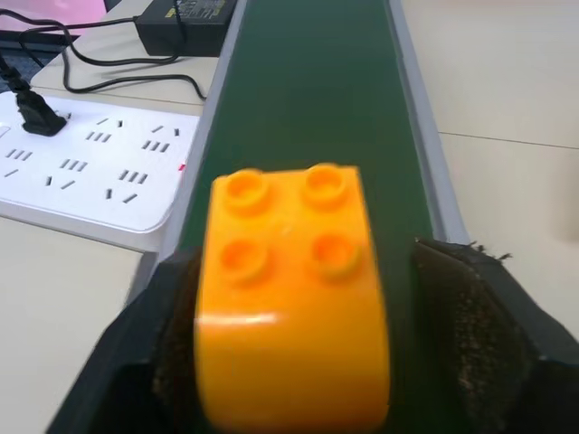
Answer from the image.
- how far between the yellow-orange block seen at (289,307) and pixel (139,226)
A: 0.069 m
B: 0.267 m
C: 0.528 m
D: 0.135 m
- D
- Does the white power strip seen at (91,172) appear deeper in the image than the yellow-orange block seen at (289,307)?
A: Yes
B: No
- A
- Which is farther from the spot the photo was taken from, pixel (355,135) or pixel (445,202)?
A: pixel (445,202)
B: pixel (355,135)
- B
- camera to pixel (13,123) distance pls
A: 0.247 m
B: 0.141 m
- A
